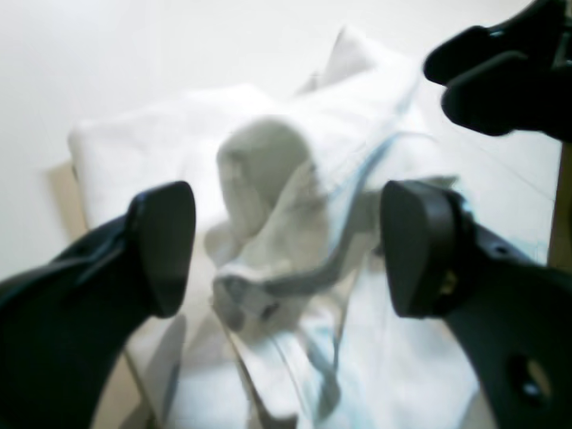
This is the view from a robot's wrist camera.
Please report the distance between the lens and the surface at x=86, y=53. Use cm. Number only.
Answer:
27
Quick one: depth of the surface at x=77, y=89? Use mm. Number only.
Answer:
253
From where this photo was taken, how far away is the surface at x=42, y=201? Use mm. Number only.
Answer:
207
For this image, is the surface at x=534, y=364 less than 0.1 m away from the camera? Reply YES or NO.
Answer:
YES
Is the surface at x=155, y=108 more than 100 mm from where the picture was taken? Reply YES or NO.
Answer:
YES
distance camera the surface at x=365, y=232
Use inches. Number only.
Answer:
7
